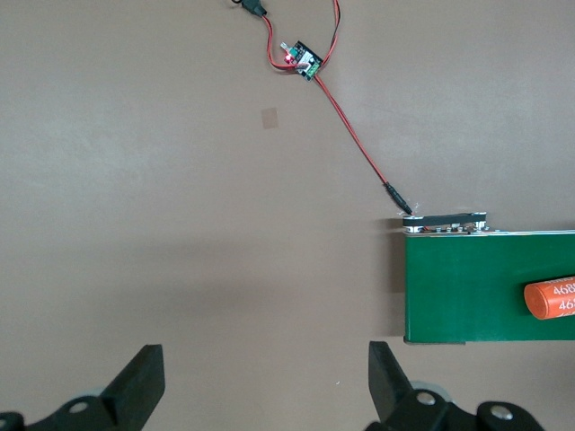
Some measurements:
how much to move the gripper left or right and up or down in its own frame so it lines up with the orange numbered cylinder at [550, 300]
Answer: 33.6 cm right and 6.3 cm down
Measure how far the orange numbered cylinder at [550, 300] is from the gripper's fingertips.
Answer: approx. 43.2 cm
